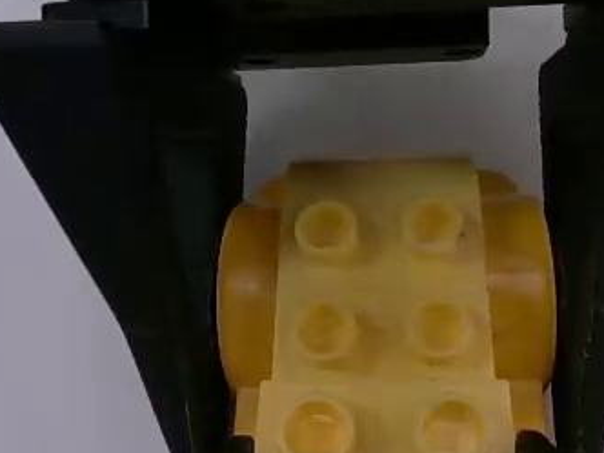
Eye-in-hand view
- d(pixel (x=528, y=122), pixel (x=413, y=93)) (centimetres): 2.9
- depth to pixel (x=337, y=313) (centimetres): 9.8
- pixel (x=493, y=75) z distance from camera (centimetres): 17.4
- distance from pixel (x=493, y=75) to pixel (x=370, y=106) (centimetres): 3.2
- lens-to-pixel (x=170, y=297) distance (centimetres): 10.8
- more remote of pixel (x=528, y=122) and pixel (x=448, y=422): pixel (x=528, y=122)
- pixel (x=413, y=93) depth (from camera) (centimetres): 17.4
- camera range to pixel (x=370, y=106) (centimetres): 17.3
